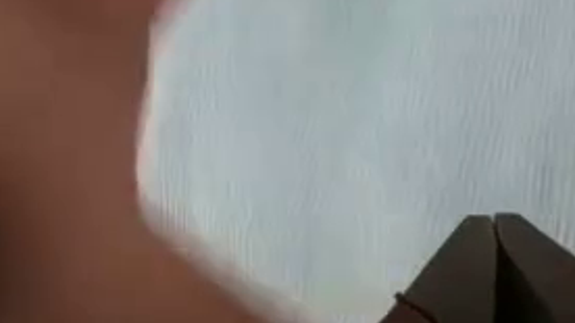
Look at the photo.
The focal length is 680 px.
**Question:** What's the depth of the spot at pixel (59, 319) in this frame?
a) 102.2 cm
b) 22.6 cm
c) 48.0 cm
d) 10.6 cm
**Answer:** b

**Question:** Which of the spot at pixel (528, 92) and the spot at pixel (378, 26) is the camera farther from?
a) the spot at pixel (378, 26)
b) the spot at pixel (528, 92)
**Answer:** a

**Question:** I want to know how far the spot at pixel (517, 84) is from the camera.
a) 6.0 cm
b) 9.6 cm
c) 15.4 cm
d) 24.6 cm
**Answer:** c

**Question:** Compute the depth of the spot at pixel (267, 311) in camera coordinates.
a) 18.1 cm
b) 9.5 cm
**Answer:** a

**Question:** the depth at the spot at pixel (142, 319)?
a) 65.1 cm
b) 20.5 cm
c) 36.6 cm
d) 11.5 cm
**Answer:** b

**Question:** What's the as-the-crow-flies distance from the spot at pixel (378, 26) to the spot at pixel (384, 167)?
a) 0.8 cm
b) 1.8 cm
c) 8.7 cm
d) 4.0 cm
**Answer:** d

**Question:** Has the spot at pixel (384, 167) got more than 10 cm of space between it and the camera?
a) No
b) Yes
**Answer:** b

